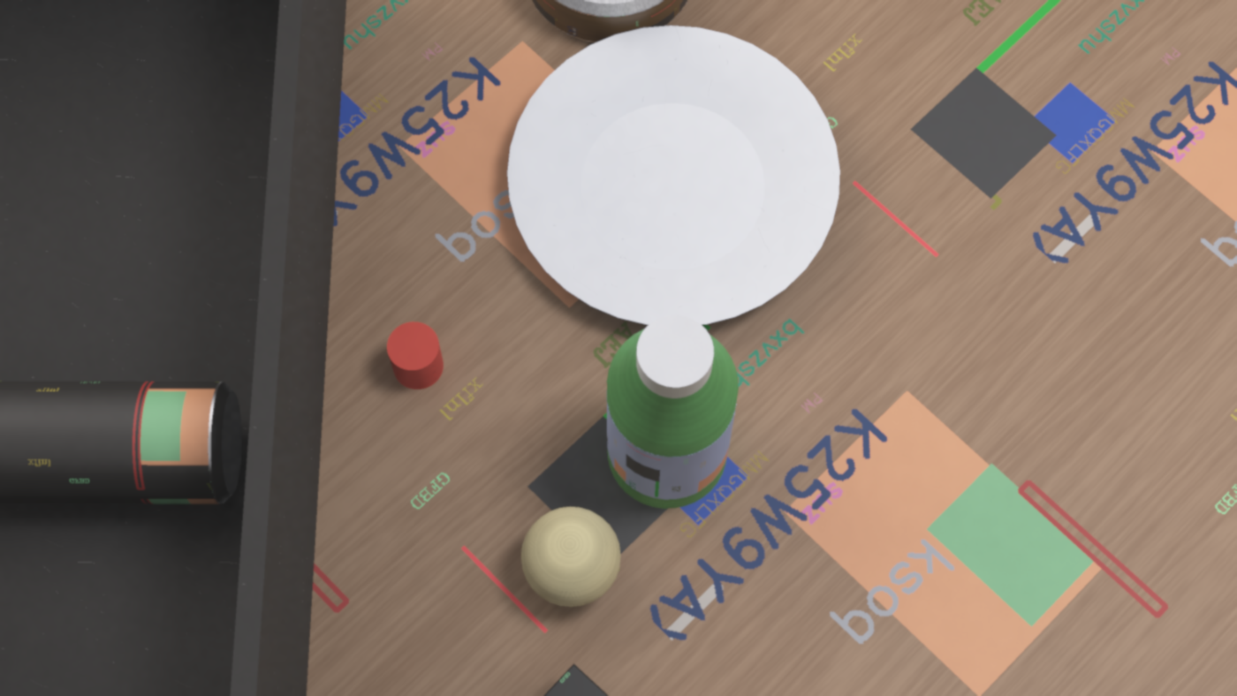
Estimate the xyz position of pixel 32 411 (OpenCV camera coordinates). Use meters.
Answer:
(-0.248, 0.027, 0.848)

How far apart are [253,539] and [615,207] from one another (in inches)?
10.36

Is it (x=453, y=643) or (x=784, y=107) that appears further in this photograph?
(x=784, y=107)

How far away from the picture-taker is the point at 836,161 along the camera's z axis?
93.1 centimetres

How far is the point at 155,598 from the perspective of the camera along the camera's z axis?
0.873 m

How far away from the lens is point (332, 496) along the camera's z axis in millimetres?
893

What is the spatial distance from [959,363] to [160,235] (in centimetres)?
37.5

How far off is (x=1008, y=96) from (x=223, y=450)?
0.408 meters

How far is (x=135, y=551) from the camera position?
881mm

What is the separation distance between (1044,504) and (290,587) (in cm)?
33.4

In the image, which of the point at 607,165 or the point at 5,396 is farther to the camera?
the point at 607,165

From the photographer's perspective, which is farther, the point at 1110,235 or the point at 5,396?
the point at 1110,235

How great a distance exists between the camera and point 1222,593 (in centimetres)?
87.8

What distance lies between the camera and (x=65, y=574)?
0.877 metres

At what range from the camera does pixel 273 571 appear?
0.777 meters

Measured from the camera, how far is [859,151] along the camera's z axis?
3.127 ft

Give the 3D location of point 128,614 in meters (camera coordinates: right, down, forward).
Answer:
(-0.213, 0.116, 0.871)
